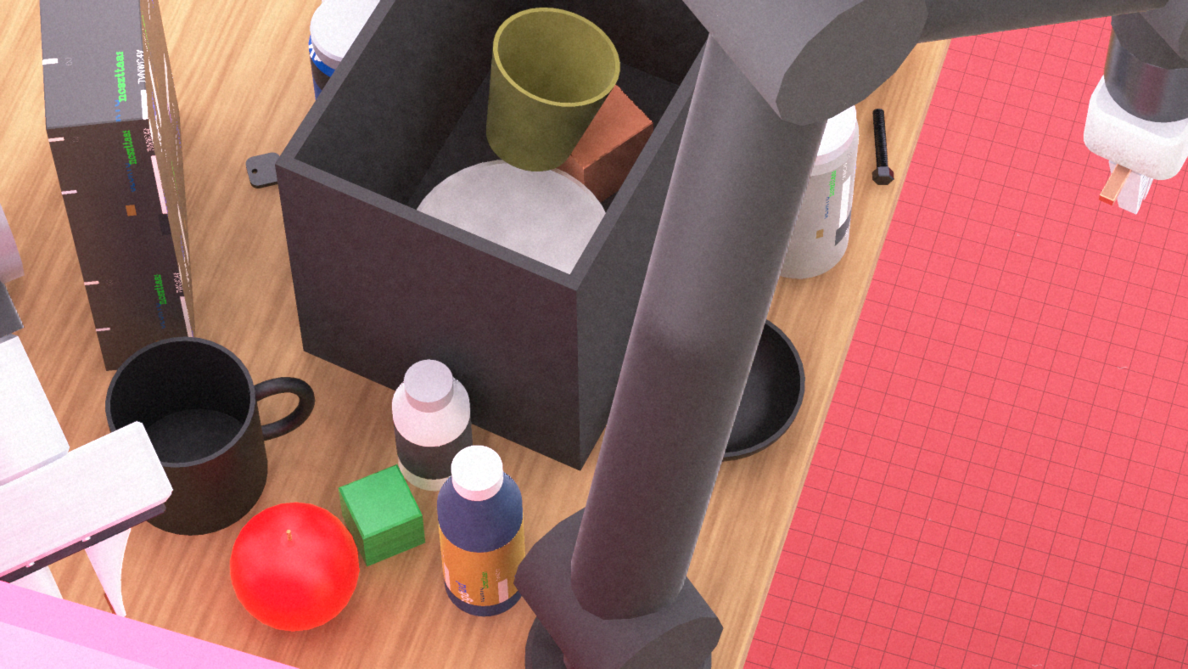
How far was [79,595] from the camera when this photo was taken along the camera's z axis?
223.1 centimetres

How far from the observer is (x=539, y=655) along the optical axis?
7.114 feet

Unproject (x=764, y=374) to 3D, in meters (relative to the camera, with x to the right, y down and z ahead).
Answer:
(0.109, 0.026, 2.298)

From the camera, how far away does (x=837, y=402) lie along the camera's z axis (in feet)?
10.10

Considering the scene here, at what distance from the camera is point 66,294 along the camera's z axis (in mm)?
2342

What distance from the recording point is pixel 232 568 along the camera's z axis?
7.173ft

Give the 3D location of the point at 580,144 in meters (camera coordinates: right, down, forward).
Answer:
(-0.009, -0.123, 2.329)

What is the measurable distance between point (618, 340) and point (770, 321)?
0.12 m

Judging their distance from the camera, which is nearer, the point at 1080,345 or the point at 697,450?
the point at 697,450

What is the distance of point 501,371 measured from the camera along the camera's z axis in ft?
7.25

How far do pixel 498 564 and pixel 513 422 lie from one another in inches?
5.01

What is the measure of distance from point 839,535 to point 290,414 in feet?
2.82

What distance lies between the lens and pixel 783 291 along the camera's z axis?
2339 mm

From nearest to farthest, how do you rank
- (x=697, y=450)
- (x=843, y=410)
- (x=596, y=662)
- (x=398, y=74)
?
1. (x=697, y=450)
2. (x=596, y=662)
3. (x=398, y=74)
4. (x=843, y=410)

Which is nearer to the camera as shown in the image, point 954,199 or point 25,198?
point 25,198

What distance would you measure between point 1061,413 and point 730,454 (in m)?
0.89

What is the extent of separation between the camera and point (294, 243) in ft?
7.22
